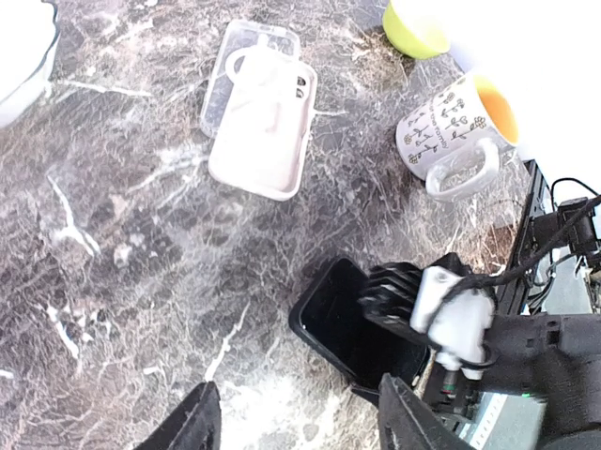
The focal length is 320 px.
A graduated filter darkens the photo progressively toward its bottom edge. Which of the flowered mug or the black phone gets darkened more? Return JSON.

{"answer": "the black phone"}

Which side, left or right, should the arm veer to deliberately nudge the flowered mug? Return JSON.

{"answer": "right"}

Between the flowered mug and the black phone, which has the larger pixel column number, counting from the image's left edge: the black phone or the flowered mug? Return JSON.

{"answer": "the flowered mug"}

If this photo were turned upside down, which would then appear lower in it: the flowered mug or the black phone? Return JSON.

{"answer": "the flowered mug"}

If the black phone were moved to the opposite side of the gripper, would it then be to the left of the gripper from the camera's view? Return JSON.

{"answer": "yes"}

